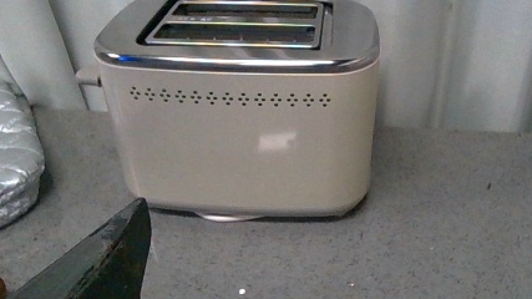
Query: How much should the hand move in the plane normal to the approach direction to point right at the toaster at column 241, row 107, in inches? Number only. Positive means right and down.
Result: -2.4, 5.6
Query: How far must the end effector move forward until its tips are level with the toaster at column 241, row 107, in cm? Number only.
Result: 28.0
